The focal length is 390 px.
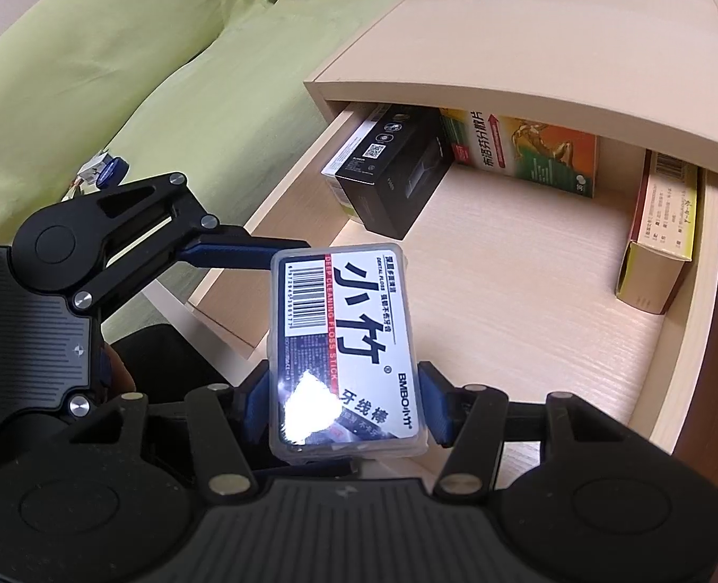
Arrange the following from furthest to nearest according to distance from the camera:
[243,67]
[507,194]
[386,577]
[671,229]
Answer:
[243,67] → [507,194] → [671,229] → [386,577]

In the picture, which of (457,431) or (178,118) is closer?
(457,431)

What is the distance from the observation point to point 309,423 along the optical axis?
117mm

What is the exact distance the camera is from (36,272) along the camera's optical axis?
0.343 ft

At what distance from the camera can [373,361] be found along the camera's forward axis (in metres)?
0.127

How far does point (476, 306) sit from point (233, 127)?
0.401 m

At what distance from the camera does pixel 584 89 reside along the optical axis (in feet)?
0.646

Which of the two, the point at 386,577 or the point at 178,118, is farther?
the point at 178,118

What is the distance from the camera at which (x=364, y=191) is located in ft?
1.035

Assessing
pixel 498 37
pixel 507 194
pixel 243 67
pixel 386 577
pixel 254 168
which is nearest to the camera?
pixel 386 577

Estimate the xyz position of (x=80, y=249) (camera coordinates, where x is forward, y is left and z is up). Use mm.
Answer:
(118, 101, 14)

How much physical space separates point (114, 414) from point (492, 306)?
10.55 inches

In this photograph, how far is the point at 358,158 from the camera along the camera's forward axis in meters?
0.321

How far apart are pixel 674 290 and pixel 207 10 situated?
115.9cm

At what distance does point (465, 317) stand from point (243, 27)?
890 millimetres

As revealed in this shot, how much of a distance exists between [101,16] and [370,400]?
1.047 meters

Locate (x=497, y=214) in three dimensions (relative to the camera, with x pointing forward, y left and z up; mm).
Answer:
(329, -122, 67)

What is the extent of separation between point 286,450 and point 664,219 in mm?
242

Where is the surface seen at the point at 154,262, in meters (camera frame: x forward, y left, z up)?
(0.136, 0.078, 0.011)

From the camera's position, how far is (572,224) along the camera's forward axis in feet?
0.959

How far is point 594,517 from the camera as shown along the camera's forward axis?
45 mm

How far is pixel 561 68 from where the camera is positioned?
0.214m

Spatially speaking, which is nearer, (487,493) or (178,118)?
(487,493)
